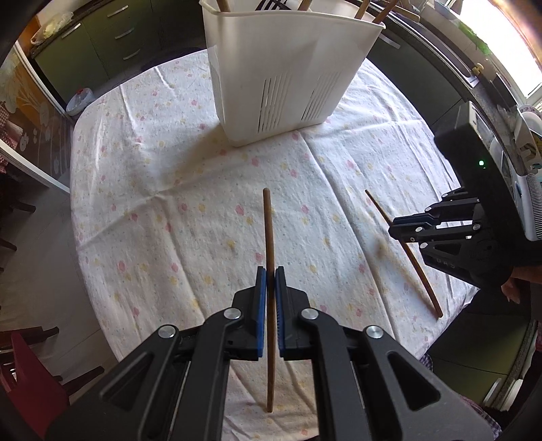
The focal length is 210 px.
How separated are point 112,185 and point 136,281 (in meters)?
0.118

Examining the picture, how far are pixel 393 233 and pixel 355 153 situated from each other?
0.112 metres

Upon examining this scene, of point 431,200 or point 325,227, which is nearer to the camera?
point 325,227

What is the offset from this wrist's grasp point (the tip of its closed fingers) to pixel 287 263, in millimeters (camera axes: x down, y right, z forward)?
(6, 18, 69)

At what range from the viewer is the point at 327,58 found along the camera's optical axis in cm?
12.6

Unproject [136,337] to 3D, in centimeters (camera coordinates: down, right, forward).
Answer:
(12.2, -14.1, 16.2)

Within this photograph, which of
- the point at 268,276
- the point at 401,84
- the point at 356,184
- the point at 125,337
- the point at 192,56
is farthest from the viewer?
the point at 401,84

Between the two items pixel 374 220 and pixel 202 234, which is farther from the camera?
pixel 374 220

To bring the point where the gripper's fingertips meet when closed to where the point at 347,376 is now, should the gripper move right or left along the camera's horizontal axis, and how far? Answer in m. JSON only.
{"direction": "right", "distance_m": 0.024}

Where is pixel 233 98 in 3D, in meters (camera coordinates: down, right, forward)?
(-0.098, -0.028, 0.144)

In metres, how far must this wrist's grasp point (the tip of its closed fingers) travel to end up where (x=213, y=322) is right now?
0.061

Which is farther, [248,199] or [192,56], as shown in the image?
[192,56]

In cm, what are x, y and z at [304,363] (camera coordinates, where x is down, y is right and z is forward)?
(14.6, 3.6, 17.7)

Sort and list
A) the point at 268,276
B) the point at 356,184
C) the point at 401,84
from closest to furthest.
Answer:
the point at 268,276
the point at 356,184
the point at 401,84

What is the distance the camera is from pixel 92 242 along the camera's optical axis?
17.7 centimetres

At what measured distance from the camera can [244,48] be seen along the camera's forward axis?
0.316 ft

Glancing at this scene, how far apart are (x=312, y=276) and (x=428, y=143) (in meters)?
0.319

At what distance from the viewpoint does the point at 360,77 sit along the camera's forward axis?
28.8 cm

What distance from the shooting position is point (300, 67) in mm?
130

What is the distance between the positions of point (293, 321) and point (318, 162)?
19.4cm

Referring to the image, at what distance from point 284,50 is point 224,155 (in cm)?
13.3

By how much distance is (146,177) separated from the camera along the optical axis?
20.1 cm

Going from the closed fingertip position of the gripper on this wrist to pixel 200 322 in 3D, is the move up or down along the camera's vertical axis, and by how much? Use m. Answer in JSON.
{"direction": "down", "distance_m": 0.061}

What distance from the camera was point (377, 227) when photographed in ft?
0.723

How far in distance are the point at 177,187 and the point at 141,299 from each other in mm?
124

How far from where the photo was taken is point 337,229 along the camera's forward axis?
214mm

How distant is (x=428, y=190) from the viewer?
246mm
